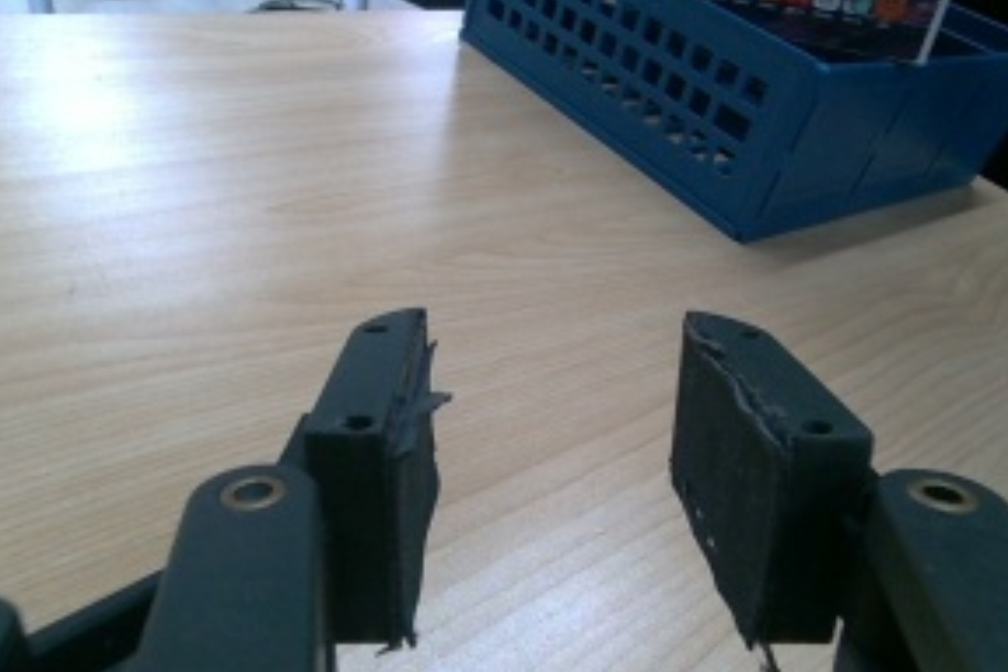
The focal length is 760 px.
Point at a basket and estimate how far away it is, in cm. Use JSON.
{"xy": [789, 138], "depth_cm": 34.4}
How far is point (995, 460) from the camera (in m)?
0.289
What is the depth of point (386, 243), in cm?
31.0
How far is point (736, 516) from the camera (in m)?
0.090
